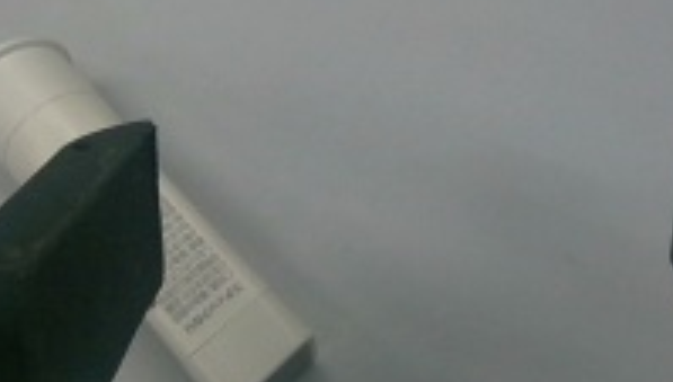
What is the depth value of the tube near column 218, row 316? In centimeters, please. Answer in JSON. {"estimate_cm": 13.2}
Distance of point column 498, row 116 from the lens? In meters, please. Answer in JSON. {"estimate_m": 0.171}
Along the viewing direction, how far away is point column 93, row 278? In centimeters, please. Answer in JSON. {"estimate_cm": 7.9}
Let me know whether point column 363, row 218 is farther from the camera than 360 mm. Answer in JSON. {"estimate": false}
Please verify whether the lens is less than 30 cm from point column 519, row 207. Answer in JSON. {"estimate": true}
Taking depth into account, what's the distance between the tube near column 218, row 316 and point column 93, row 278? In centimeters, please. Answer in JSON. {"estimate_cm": 5.5}
